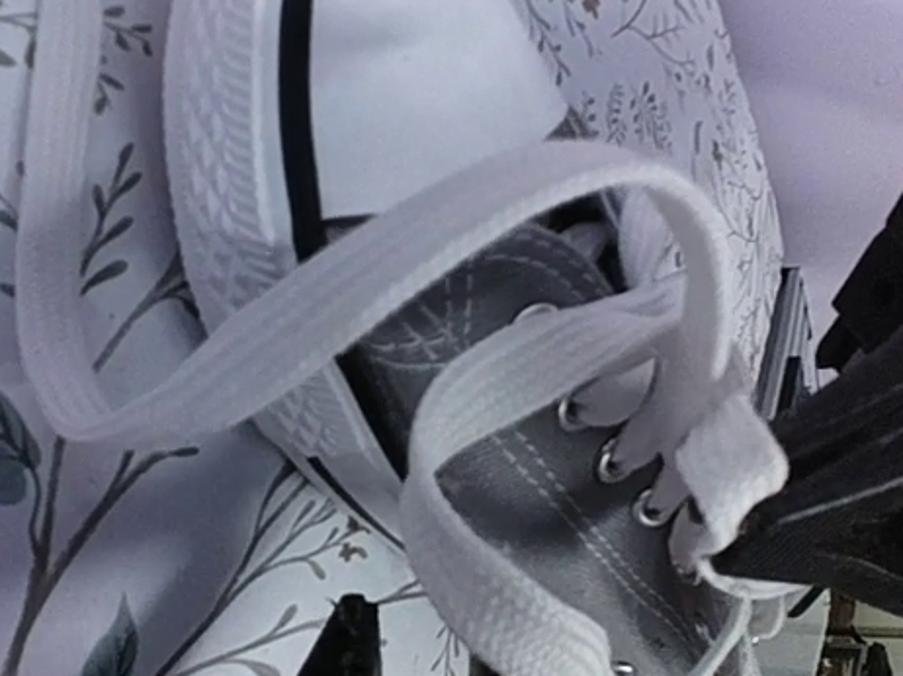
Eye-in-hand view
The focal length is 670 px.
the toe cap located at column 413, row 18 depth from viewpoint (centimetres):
9.0
